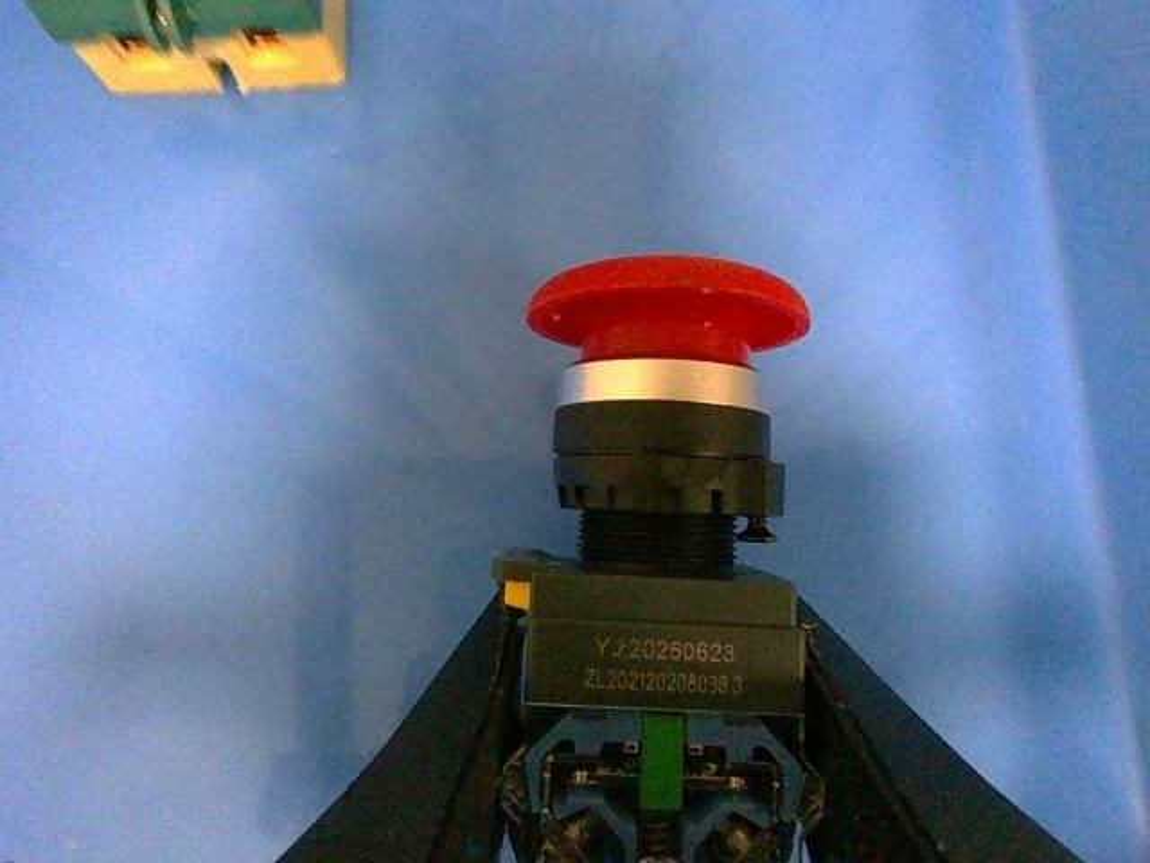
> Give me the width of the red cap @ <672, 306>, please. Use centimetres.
1.2 cm
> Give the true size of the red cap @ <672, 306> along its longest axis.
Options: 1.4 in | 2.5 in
1.4 in
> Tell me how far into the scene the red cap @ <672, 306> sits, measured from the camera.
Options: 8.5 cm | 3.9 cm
8.5 cm
